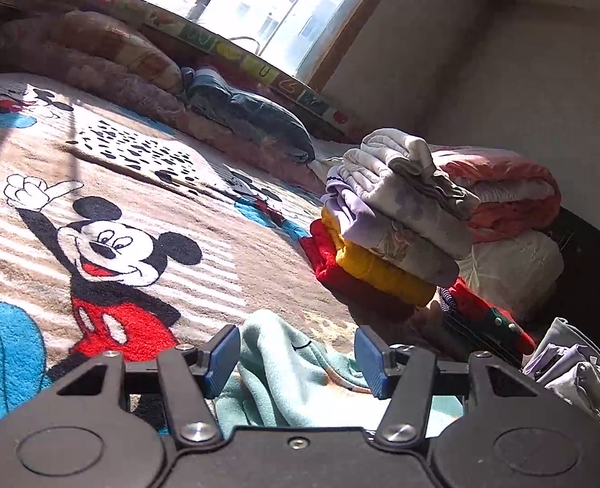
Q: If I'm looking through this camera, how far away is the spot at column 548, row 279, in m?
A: 0.860
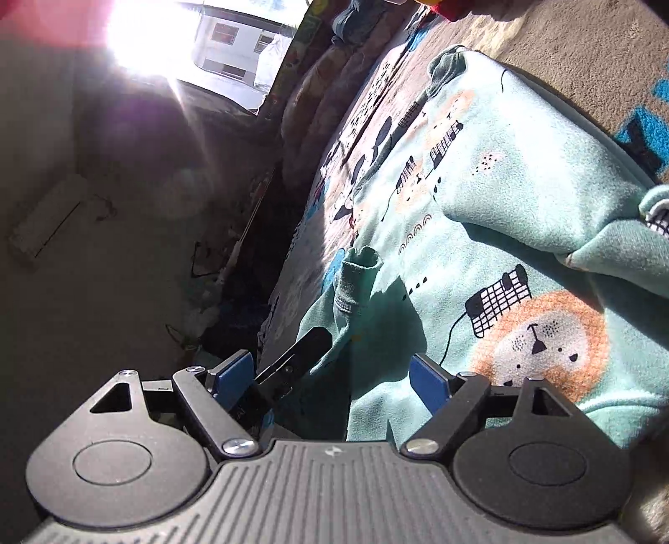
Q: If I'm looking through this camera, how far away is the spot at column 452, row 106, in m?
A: 0.223
